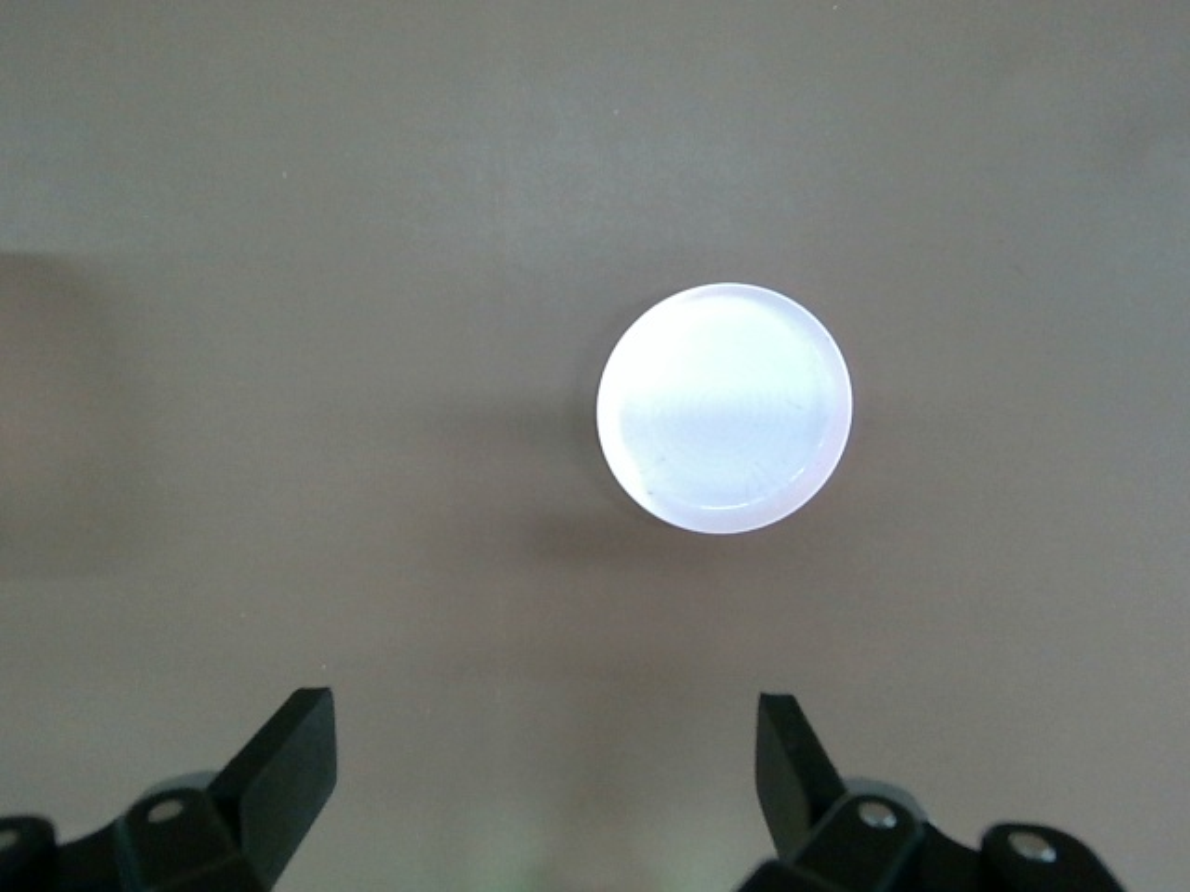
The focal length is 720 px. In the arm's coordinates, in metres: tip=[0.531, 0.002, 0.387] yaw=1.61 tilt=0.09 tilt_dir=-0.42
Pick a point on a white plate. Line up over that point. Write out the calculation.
White plate: at (726, 389)
Going straight down, the gripper lands at: (599, 431)
Offset right in the image: about 0.092 m
Offset up in the image: about 0.028 m
Image right, in the arm's axes = (cos(yaw), sin(yaw)) = (cos(1.61), sin(1.61)) = (-0.039, 0.999)
Image up, in the arm's axes = (-sin(yaw), cos(yaw)) = (-0.999, -0.039)
Move = offset right * image right + offset up * image up = 0.092 * (-0.039, 0.999) + 0.028 * (-0.999, -0.039) = (-0.032, 0.091) m
New position = tip + move = (0.531, 0.002) + (-0.032, 0.091) = (0.499, 0.093) m
Length of the move = sqrt((-0.032)^2 + 0.091^2) = 0.096 m
Lined up to begin with (within 0.02 m)? 0.096 >= 0.02, so no
